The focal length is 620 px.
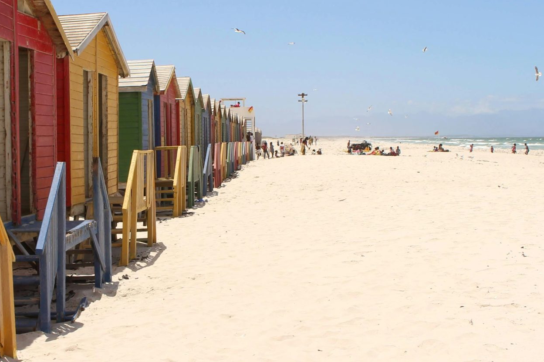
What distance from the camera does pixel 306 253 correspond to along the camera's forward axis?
31.6 ft

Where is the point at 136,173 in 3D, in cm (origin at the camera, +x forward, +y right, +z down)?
(949, -211, -11)

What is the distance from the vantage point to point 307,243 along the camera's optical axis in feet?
34.3

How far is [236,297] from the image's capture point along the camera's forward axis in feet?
23.7

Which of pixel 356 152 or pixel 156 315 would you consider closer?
pixel 156 315

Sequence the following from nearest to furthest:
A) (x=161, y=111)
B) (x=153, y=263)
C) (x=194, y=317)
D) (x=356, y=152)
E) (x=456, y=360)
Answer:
(x=456, y=360), (x=194, y=317), (x=153, y=263), (x=161, y=111), (x=356, y=152)

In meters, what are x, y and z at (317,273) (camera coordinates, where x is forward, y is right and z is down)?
(8.27, 0.56, 1.19)

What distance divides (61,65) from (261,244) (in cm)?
441

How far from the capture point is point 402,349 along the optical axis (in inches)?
218

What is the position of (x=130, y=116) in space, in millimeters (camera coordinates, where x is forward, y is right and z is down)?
(15107, -3522, -1601)

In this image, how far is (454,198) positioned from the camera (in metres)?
16.9

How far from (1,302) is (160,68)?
1448 centimetres

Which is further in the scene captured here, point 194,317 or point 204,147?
point 204,147

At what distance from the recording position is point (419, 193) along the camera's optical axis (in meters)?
18.3

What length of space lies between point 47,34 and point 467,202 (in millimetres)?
11108

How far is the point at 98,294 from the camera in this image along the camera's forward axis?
301 inches

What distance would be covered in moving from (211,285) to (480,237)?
5.07m

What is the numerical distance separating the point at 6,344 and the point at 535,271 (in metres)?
6.34

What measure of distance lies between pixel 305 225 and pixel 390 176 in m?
13.7

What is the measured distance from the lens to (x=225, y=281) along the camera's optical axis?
804cm

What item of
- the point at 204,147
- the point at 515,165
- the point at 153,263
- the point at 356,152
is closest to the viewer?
the point at 153,263

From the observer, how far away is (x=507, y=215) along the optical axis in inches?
531

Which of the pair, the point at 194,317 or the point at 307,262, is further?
the point at 307,262
